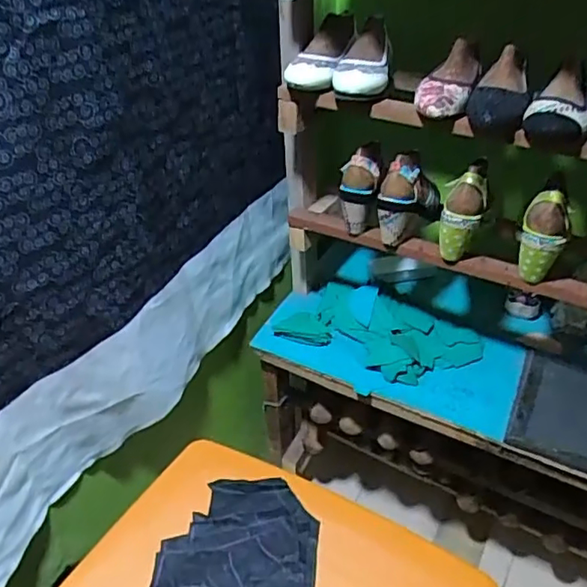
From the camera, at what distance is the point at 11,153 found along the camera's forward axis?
61.5 cm

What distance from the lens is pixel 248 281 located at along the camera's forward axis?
1257 millimetres

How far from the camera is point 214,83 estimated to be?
3.034 feet

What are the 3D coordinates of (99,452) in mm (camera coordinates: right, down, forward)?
(-323, 263, 951)

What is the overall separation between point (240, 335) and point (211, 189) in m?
0.420

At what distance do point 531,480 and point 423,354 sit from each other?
0.336 m

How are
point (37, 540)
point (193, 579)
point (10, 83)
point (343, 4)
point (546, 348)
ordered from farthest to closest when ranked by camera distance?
point (546, 348)
point (343, 4)
point (37, 540)
point (193, 579)
point (10, 83)

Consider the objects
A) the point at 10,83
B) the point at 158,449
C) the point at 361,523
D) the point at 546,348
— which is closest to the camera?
the point at 10,83

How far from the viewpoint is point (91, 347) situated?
2.702 ft

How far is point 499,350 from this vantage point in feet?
3.911

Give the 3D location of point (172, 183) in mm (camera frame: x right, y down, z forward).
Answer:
(-190, -174, 886)

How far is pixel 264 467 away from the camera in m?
0.839

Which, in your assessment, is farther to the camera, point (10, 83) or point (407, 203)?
point (407, 203)

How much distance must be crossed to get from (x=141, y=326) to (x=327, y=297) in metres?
0.489

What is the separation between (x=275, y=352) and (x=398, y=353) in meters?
0.248

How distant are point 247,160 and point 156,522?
67.7 cm

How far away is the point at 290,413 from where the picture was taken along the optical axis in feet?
4.895

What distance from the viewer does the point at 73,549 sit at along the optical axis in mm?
988

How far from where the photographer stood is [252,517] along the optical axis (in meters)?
0.778

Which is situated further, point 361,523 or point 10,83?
point 361,523

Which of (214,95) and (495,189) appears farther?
(495,189)

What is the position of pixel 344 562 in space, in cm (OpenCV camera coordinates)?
(6.6, 34.6, 74.7)

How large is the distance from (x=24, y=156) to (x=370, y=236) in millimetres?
628
